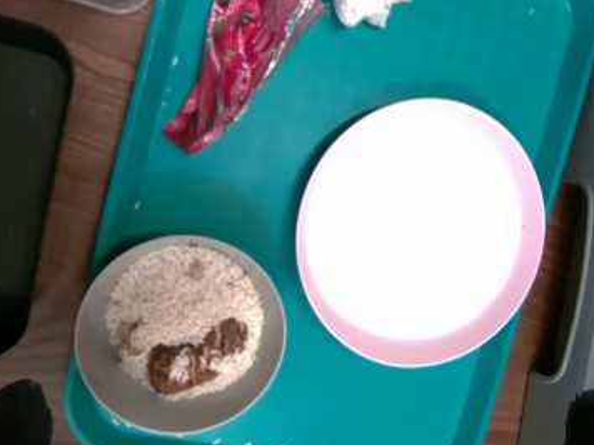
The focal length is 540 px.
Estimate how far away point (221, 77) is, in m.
0.328
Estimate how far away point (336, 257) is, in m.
0.374
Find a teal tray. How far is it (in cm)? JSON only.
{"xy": [534, 19], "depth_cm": 39.7}
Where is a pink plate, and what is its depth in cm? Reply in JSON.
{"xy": [419, 230], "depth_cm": 38.9}
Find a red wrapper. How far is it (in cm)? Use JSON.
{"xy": [237, 42], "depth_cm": 32.9}
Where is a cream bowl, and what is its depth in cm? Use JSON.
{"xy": [181, 332], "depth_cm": 33.7}
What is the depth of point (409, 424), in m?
0.411
